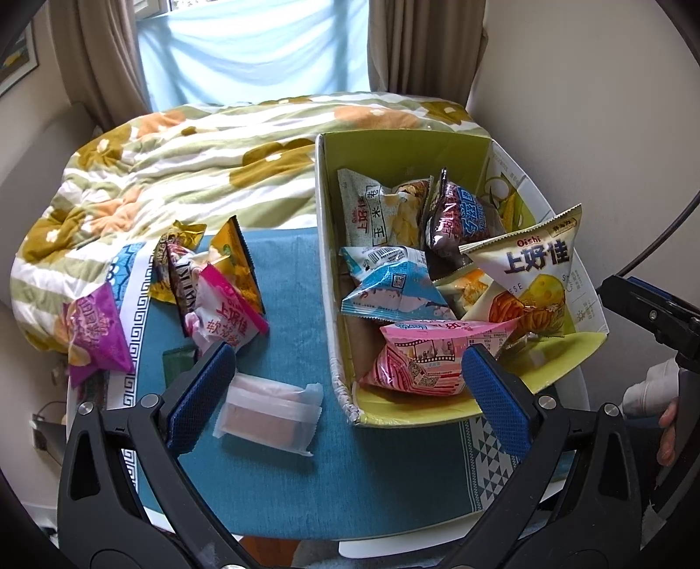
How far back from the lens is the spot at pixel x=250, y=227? Maybe 23.8 in.
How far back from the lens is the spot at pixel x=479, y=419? Maybe 9.1 in.
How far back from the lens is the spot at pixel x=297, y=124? Maybe 32.9 in.
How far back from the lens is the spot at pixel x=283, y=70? Maybe 43.7 in.
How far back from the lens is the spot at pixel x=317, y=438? Maybe 8.9 in.
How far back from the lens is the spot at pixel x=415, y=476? Maybe 7.9 in.
